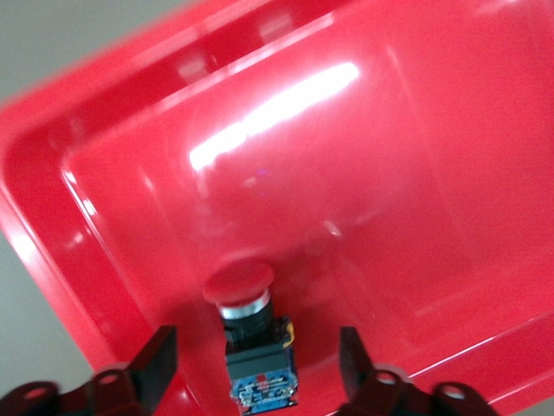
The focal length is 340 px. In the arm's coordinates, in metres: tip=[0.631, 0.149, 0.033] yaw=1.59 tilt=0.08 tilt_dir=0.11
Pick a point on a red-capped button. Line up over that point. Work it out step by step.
Red-capped button: pixel (247, 333)
Where the gripper would land: (259, 334)
Gap right in the picture: about -0.006 m
Gap up in the picture: about 0.000 m
Picture right, in the arm's axes = (cos(yaw), sin(yaw)) = (cos(1.59), sin(1.59)) = (-0.019, 1.000)
Picture up, in the arm's axes = (-sin(yaw), cos(yaw)) = (-1.000, -0.019)
Move = gap right * picture right + gap up * picture up = -0.006 * (-0.019, 1.000) + 0.000 * (-1.000, -0.019) = (0.000, -0.006) m
Target = tip + move = (0.631, 0.149) + (0.000, -0.006) = (0.631, 0.143) m
Length of the move = sqrt(0.000^2 + (-0.006)^2) = 0.006 m
Lined up already (within 0.02 m)? 0.006 < 0.02, so yes
